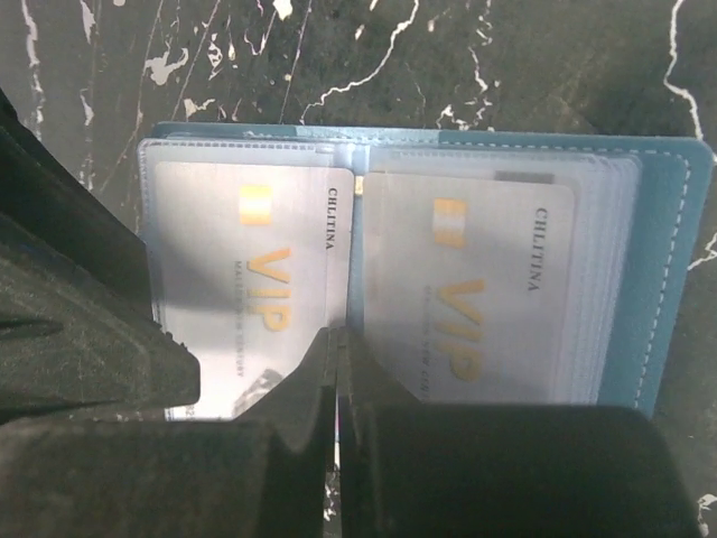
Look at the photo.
how much left or right till im lined up with the credit card at (468,238)
Measure in cm.
Answer: 3.6 to the right
